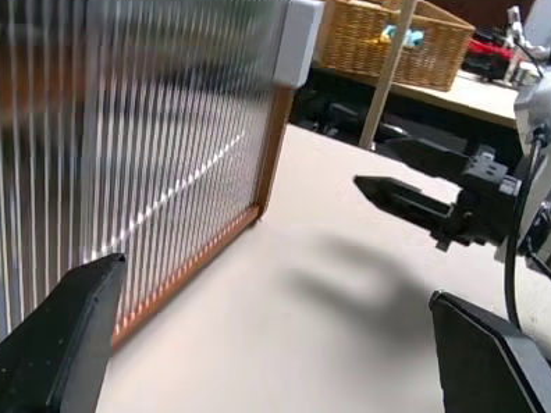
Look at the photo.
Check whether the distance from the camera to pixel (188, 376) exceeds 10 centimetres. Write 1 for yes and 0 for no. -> 1
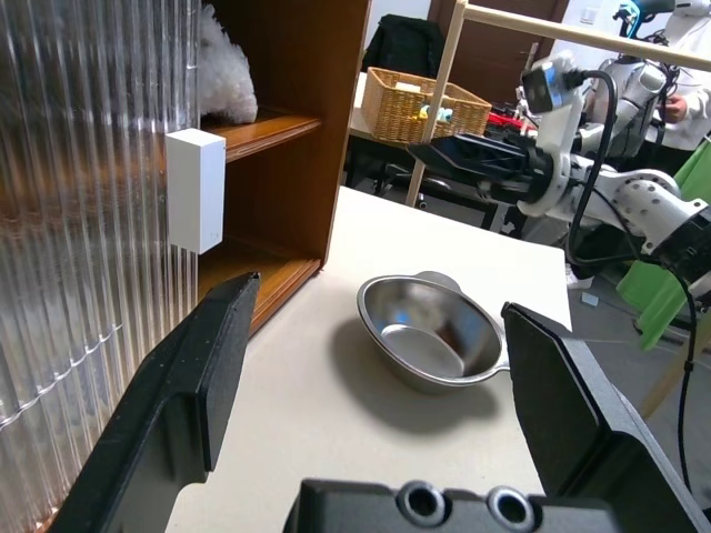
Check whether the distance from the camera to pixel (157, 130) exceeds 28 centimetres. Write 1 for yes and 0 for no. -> 0
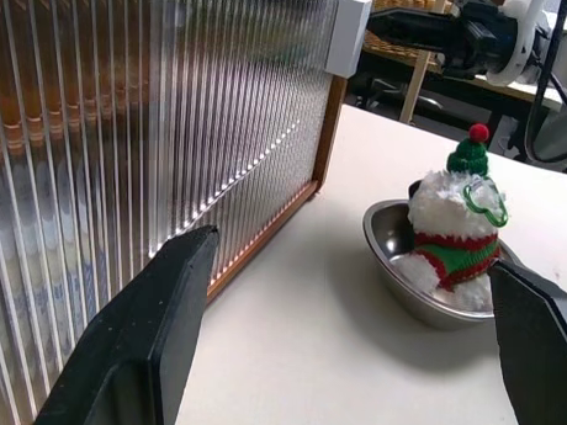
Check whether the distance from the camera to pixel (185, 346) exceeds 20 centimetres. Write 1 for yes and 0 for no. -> 0
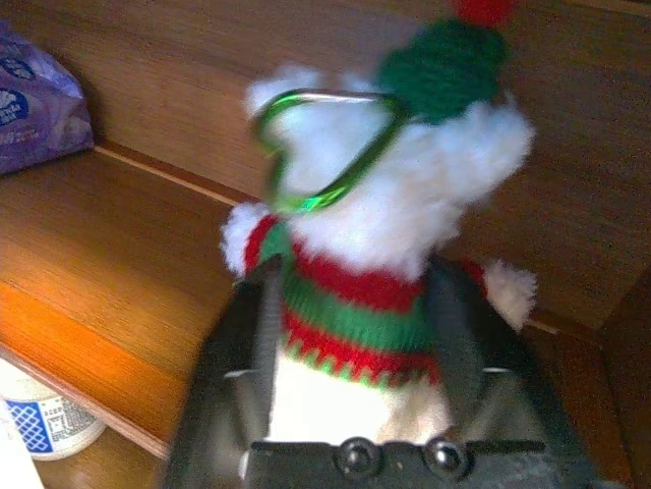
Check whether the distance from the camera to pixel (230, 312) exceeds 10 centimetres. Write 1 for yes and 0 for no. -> 0
